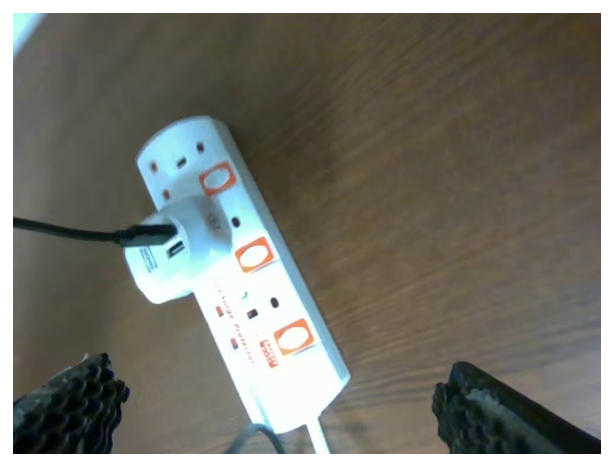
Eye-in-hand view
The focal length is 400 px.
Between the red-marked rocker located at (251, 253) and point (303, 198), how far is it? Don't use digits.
forty-eight millimetres
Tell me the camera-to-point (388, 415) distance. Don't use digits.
two hundred forty millimetres
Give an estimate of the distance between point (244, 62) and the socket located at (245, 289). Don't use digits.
one hundred fifty-three millimetres
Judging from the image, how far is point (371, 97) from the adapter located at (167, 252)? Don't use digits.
one hundred forty-nine millimetres
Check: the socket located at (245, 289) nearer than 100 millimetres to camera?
no
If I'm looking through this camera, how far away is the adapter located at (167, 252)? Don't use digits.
two hundred twenty-five millimetres
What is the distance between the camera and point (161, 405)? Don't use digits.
three hundred ten millimetres
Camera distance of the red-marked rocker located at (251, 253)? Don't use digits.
two hundred forty-two millimetres
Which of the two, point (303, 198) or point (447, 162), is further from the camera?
point (303, 198)
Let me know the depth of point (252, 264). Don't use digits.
two hundred forty-two millimetres
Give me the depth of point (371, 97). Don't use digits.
two hundred thirty-seven millimetres
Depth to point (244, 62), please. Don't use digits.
two hundred seventy millimetres
